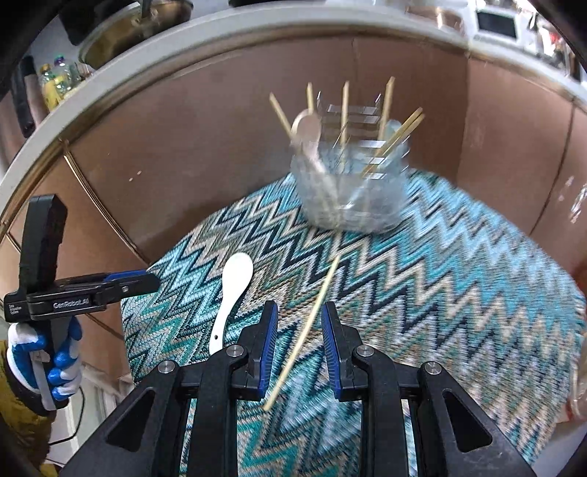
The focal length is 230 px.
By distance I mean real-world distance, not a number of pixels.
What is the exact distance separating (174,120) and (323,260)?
0.315m

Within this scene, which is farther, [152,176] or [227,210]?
[227,210]

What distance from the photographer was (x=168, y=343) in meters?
0.240

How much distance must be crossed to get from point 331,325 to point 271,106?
382 mm

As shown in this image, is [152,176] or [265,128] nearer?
[152,176]

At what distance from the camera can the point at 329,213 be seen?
0.292 meters

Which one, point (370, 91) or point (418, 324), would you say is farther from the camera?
point (370, 91)

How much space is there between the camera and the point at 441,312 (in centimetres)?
20.4

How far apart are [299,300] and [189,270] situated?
0.180 m

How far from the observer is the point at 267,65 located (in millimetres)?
286

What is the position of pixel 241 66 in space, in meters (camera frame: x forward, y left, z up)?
(0.268, 0.092, 0.297)

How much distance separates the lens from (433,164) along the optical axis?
2.259ft

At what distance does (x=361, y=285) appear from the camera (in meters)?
0.250

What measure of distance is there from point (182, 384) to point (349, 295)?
20.6 centimetres

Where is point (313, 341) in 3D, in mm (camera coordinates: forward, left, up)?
(217, -15, -93)

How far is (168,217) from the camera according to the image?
0.376m

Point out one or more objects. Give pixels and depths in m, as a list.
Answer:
- chopstick [310, 322]: 0.232 m

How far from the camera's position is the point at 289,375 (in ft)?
0.646
